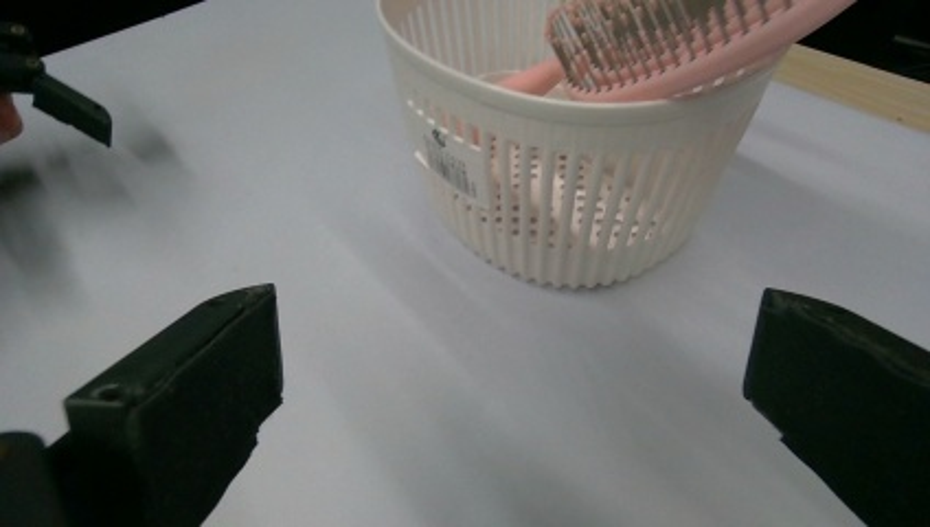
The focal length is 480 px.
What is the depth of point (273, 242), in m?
0.254
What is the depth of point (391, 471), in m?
0.177
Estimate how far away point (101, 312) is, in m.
0.236
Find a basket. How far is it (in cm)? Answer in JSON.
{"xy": [569, 183], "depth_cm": 16.3}
